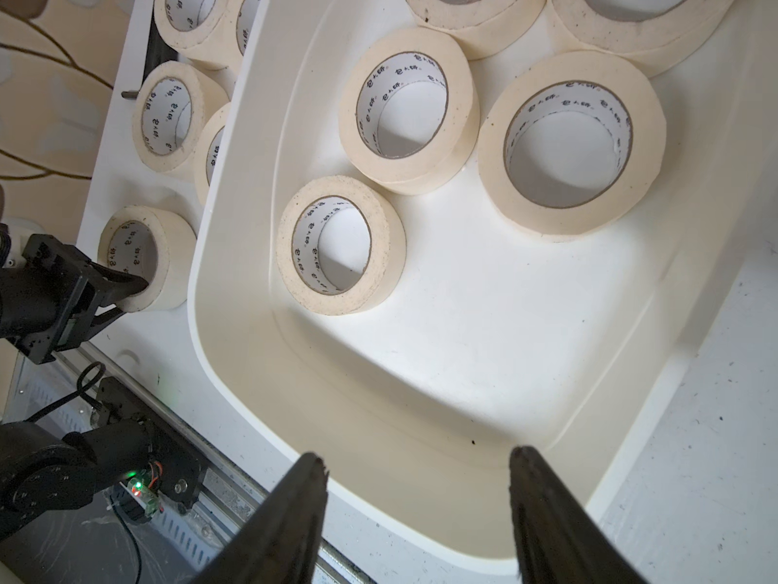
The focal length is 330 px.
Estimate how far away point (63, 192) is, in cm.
49.7
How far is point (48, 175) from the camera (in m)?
0.48
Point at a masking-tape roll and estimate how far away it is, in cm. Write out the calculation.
Position in the image: (591, 83)
Edges: (532, 67), (612, 220)
Apparent span = √((612 - 532)² + (220 - 67)²) = 173 px
True span ≈ 11.5 cm
Depth = focal length × true span / apparent span = 330 × 11.5 / 173 = 21.9 cm
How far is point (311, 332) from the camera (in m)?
0.33
